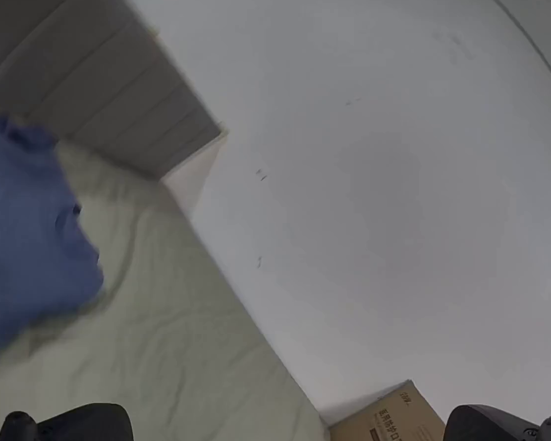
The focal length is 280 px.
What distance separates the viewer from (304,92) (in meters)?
1.31

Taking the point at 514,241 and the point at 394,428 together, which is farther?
the point at 514,241

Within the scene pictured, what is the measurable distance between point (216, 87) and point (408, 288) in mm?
1364

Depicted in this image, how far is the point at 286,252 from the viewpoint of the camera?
4.103ft

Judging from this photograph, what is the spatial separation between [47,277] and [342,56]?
152.7 cm

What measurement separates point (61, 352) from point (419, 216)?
137.4 cm

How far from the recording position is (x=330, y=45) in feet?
4.35

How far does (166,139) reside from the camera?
3.221ft

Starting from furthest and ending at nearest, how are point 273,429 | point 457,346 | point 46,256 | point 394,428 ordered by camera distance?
point 457,346
point 394,428
point 273,429
point 46,256

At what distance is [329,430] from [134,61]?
1671 millimetres

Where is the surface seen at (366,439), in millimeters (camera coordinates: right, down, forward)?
(401, 948, 930)

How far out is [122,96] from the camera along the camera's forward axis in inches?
25.58

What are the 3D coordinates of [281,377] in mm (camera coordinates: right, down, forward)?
(18, 637, 1021)

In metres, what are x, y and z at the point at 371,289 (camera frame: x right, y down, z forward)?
(0.443, 0.310, 1.216)

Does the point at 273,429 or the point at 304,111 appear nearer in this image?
the point at 273,429

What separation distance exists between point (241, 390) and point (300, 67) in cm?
142.5

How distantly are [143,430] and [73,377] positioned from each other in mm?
134

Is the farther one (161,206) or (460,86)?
(460,86)

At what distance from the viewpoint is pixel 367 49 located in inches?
51.87

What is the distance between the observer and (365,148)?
4.167 ft

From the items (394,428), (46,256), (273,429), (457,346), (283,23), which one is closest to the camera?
(46,256)

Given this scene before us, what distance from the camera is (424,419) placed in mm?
851

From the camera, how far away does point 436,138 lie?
49.47 inches
